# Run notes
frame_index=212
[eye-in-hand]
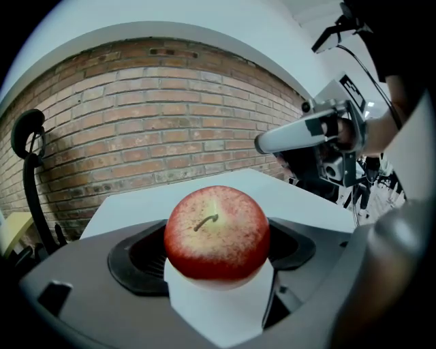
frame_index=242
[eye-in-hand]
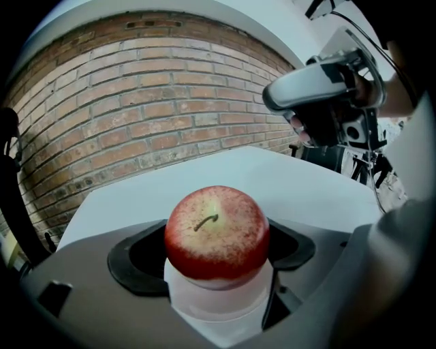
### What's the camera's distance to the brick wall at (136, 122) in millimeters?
268mm

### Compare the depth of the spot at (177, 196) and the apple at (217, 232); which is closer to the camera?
The apple at (217, 232)

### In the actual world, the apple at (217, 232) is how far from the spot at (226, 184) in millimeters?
182mm

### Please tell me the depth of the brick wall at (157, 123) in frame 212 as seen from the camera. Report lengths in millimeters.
351mm

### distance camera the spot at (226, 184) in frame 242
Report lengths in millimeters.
253mm

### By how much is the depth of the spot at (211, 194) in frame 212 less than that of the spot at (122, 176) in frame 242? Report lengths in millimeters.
205mm

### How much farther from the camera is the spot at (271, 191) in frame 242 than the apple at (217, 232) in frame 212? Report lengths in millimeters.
145mm

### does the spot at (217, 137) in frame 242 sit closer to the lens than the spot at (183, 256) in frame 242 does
No

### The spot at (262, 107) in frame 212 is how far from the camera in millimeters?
571mm

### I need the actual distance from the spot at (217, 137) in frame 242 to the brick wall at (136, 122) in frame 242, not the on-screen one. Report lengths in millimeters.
321mm

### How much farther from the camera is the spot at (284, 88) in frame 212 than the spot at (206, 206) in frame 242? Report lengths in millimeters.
548mm

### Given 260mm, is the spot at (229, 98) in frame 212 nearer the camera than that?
No

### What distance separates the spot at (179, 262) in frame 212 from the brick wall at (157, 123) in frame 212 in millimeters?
446mm

